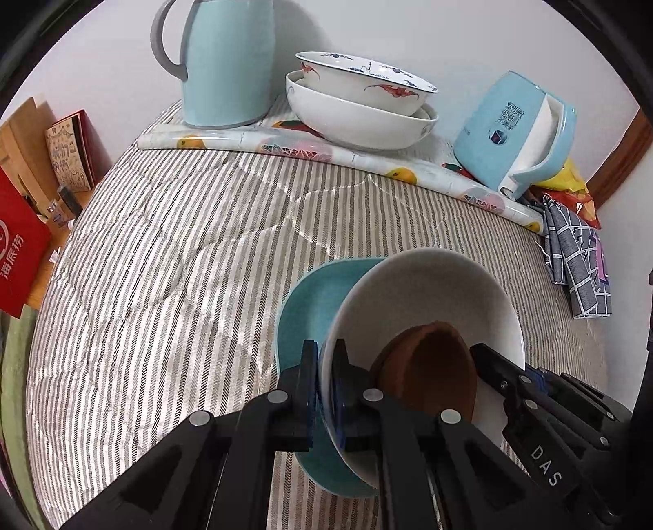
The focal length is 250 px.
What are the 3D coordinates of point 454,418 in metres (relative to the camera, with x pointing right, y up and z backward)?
(0.042, -0.043, -0.064)

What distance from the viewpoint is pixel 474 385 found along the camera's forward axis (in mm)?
113

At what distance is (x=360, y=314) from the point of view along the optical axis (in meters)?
0.120

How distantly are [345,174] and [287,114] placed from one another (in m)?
0.153

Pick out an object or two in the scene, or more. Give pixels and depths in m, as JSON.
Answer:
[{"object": "white bowl", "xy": [429, 294], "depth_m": 0.136}]

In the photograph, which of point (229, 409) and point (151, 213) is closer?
point (229, 409)

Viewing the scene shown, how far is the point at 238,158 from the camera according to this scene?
0.242 meters

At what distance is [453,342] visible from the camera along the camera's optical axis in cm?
12.0

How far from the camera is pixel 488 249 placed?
0.254m

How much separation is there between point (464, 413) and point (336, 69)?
293 millimetres

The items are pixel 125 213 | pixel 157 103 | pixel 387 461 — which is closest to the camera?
pixel 387 461

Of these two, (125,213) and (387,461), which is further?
(125,213)

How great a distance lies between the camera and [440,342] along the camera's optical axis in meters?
0.121

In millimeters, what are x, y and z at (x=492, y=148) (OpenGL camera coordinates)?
(244, 195, -259)

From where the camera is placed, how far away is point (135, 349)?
0.470 ft

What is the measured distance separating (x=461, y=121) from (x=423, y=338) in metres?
0.449

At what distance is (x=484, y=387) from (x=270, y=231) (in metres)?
0.201

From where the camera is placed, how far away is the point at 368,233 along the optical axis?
224mm
